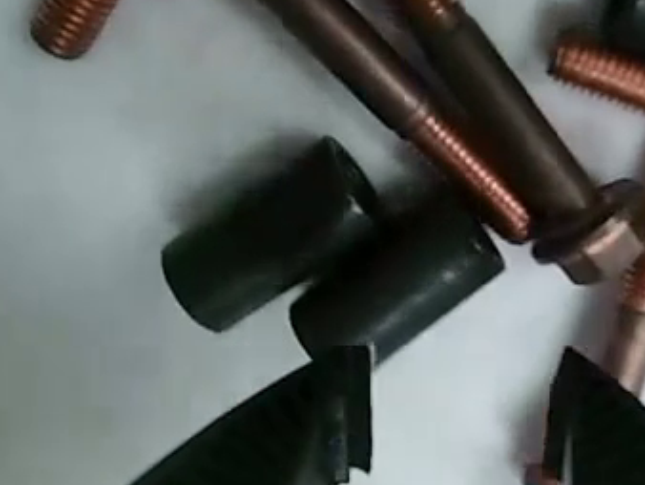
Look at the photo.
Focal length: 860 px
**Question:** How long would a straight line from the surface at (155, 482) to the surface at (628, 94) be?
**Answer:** 3.5 in

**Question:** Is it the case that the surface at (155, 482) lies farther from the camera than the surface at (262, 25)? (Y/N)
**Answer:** N

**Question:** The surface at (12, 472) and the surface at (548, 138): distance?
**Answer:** 4.7 in

